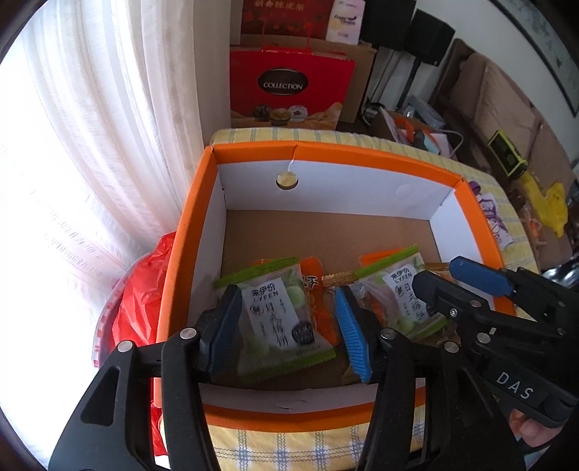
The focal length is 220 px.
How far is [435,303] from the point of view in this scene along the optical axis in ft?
0.347

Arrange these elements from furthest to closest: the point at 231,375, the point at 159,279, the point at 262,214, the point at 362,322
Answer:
the point at 159,279 > the point at 262,214 > the point at 231,375 > the point at 362,322

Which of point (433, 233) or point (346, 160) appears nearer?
point (346, 160)

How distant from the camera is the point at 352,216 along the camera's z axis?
0.221m

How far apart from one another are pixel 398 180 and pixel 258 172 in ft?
0.428

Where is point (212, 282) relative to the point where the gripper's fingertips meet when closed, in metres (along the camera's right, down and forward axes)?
(-0.055, 0.002, 0.024)

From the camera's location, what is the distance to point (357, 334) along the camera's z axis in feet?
0.257

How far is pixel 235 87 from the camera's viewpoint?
436 millimetres

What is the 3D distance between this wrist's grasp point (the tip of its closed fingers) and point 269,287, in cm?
2.5

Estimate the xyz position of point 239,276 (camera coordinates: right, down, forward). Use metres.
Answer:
(-0.035, 0.032, 0.160)

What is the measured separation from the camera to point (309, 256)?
19.5cm

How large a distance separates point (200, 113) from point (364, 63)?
19.71 inches

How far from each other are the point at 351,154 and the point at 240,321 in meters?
0.153

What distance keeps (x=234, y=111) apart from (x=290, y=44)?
22.8cm

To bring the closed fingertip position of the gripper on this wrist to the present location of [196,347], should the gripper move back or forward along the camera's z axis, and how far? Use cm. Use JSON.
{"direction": "back", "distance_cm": 5.9}

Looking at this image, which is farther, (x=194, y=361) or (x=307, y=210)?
(x=307, y=210)

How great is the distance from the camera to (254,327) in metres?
0.129

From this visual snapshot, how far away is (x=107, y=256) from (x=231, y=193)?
0.800 feet

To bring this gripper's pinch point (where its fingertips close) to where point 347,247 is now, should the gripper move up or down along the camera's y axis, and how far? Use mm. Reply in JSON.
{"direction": "up", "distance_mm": 21}

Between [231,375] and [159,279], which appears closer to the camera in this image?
[231,375]

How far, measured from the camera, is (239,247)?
19.2 centimetres

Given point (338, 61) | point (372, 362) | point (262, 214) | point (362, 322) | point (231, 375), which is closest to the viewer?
point (372, 362)

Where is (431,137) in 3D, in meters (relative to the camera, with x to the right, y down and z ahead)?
(0.526, -0.349, 0.636)

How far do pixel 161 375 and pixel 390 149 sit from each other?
35.7cm

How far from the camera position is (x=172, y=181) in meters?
0.270

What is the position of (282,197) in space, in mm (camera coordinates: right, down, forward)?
(-5, -33, 205)

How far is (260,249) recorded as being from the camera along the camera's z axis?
7.62 inches
